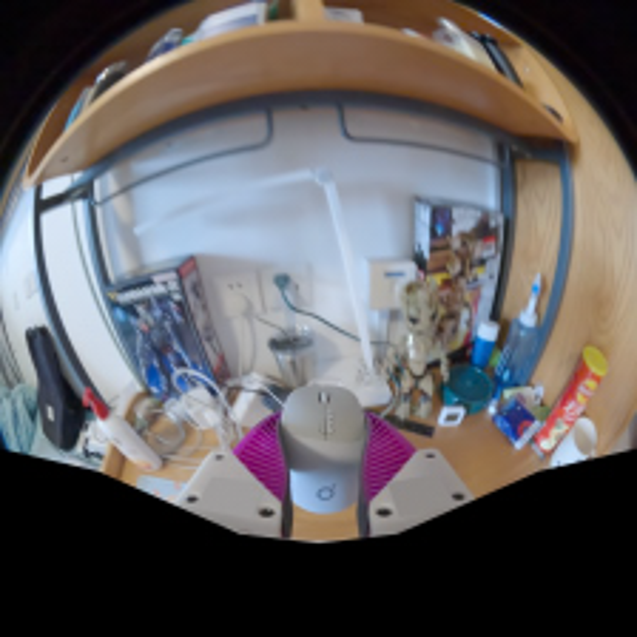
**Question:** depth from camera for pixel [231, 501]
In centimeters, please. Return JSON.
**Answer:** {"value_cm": 6.4}

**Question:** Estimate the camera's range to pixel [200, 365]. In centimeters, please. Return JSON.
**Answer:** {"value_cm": 44.0}

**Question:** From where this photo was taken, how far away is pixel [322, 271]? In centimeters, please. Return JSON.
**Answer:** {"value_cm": 46.0}

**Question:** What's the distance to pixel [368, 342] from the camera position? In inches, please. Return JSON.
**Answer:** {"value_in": 18.0}

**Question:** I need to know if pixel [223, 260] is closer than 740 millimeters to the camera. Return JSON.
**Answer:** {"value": true}

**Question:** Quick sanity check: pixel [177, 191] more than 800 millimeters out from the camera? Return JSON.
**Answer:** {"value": false}

